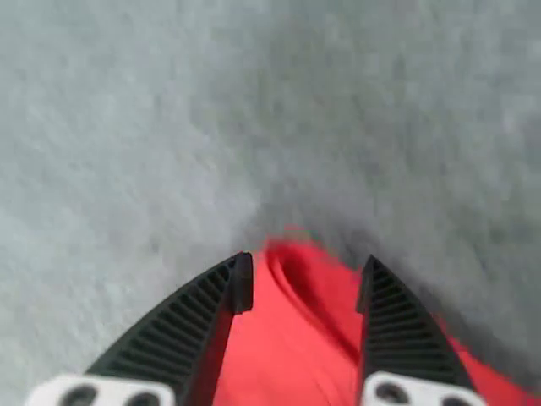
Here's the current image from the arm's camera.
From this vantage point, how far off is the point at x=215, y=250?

approx. 7.6 in

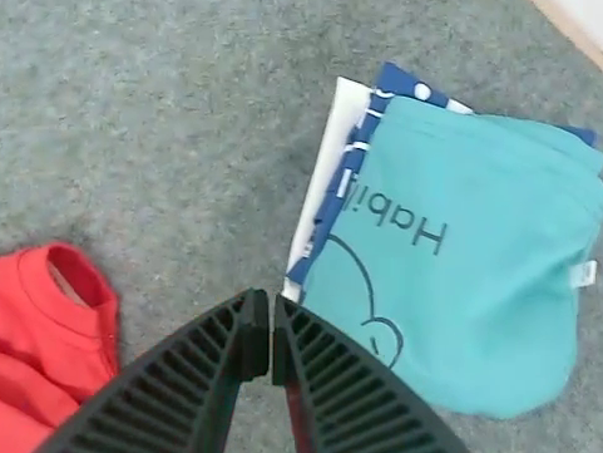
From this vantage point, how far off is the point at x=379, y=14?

approx. 15.9 in

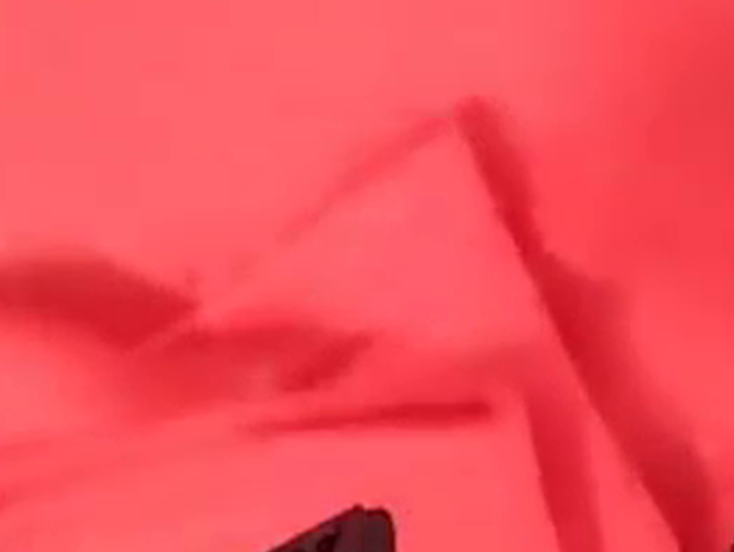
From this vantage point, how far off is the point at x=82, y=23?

approx. 7.0 in

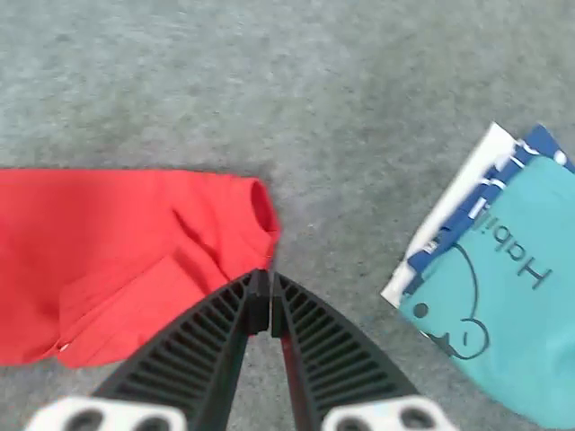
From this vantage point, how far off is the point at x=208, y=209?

approx. 11.5 in

